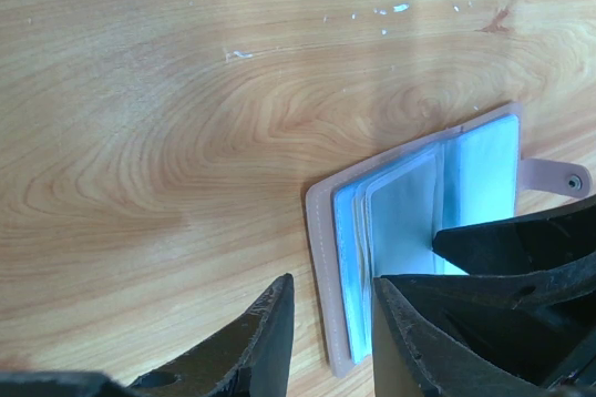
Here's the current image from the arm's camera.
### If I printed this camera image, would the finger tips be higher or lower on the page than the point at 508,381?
higher

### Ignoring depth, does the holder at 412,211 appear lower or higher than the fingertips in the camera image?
higher

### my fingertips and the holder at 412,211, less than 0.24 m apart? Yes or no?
yes

